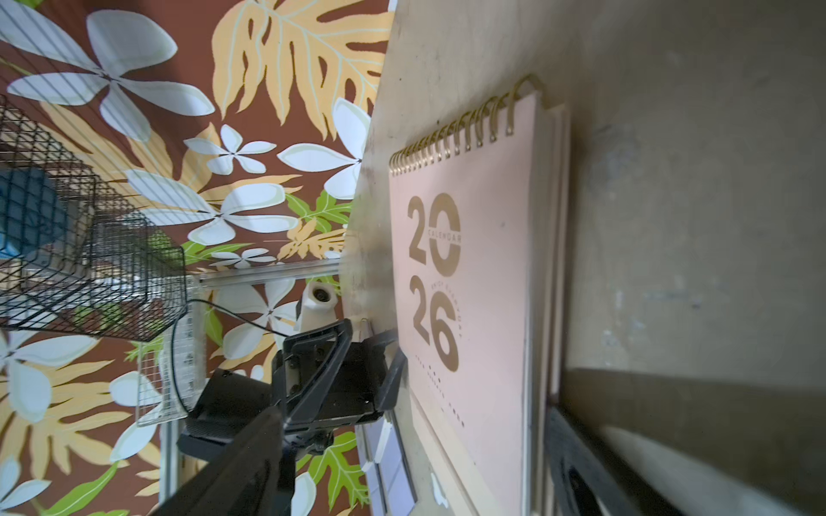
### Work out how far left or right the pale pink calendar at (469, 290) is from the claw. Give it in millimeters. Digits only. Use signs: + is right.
24

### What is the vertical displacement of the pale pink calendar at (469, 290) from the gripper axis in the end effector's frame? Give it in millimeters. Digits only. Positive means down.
-20

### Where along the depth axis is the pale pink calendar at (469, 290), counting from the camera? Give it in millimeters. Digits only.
125

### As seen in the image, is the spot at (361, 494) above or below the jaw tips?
below

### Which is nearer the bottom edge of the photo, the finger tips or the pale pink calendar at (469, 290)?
the finger tips

